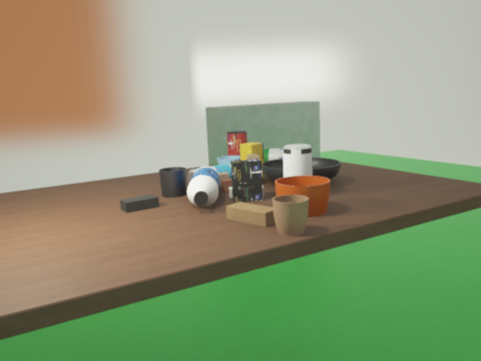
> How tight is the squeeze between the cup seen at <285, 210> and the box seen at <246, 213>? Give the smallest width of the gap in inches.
1.0 in
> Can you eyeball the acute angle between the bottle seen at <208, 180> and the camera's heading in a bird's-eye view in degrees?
1°
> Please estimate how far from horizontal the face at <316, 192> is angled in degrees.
87°
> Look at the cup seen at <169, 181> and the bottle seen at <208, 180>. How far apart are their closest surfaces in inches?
0.6 in
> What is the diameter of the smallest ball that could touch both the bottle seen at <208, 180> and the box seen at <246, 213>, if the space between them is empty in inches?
2.2 in
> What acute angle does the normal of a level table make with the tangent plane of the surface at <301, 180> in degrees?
2°
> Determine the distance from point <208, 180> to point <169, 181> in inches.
6.1 in
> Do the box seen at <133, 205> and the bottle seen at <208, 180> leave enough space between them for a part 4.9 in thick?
no
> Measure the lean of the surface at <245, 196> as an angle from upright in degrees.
0°
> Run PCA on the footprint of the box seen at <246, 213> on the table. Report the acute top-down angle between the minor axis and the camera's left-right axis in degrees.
48°
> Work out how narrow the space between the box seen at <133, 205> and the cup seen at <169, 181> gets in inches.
2.6 in
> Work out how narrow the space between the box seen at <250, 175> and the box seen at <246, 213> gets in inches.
4.2 in
